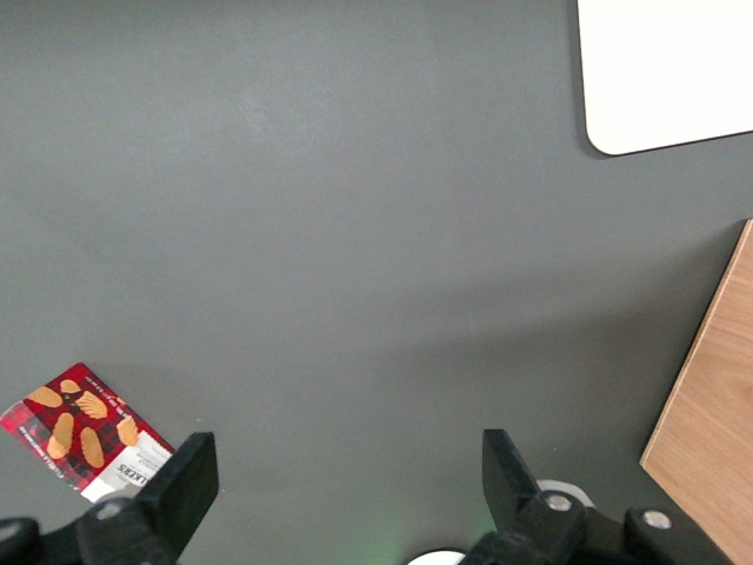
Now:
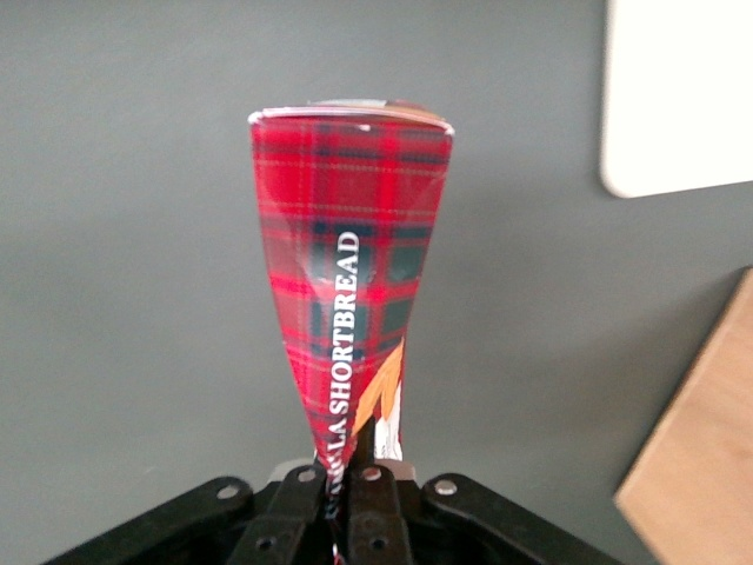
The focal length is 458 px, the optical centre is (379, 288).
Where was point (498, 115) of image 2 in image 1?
[488, 89]
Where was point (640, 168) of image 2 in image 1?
[623, 128]
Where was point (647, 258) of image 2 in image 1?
[642, 211]
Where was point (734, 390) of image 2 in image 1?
[741, 331]
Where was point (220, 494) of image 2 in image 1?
on the gripper
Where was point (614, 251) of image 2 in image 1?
[608, 205]
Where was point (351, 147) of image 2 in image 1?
moved
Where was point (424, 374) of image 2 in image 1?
[439, 326]
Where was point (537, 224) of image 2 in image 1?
[532, 182]
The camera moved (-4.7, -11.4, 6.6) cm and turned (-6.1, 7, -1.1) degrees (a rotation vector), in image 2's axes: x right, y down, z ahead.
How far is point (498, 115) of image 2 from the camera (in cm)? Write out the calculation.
Same point in image 1: (488, 89)
Lens distortion: small
With the camera's turn undone = (488, 89) rotated by (6.1, -7, 1.1) degrees = (439, 35)
Shift in y = 35 − 115 = -80 px
Pixels from centre = 35 − 288 = -253 px
Depth = (focal length × move down − pixels from centre × move ahead) / shift = (458 × (-11.4) − (-253) × 6.6) / (-80) = (-5221.2 − (-1669.8)) / (-80) = -3551.4 / (-80) = 44.4 cm
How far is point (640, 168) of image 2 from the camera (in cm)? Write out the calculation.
Same point in image 1: (623, 128)
Lens distortion: small
With the camera's turn undone = (623, 128) rotated by (6.1, -7, 1.1) degrees = (567, 86)
Shift in y = 86 − 168 = -82 px
Pixels from centre = 86 − 288 = -202 px
Depth = (focal length × move down − pixels from centre × move ahead) / shift = (458 × (-11.4) − (-202) × 6.6) / (-82) = (-5221.2 − (-1333.2)) / (-82) = -3888 / (-82) = 47.4 cm
